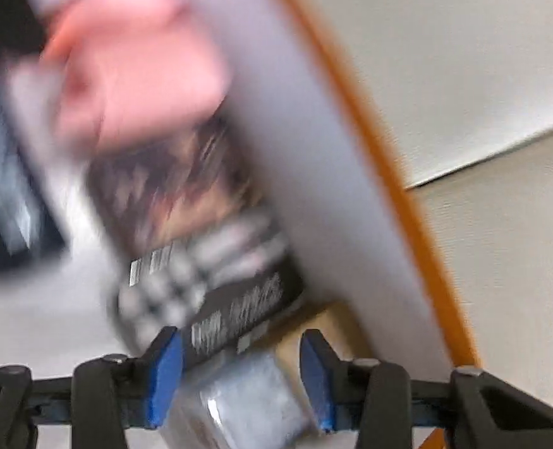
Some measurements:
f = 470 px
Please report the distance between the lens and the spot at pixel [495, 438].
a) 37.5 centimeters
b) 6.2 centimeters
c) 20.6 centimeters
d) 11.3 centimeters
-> b
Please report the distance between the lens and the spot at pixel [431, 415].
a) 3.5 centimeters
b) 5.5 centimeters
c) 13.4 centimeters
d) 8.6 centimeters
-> d
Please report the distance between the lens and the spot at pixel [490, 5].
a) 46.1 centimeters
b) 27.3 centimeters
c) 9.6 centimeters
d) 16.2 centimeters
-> b
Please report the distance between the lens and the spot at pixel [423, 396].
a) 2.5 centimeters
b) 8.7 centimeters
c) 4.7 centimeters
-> b
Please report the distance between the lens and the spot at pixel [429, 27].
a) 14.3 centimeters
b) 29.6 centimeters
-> b
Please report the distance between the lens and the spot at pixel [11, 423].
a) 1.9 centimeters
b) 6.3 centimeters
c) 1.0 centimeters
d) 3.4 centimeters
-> b
